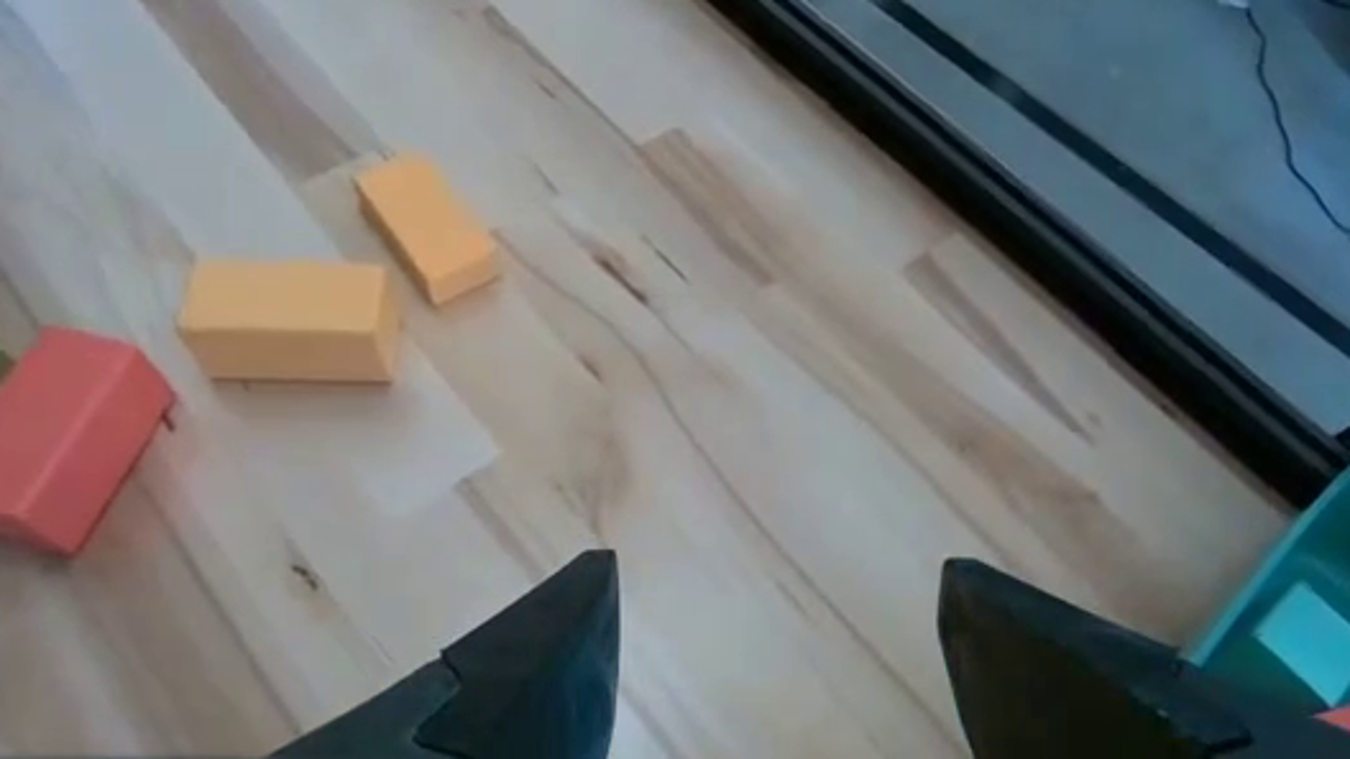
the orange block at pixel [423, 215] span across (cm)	3.3
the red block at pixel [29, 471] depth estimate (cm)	22.9
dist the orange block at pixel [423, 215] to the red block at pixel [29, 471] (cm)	14.9
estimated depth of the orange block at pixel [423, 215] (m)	0.310
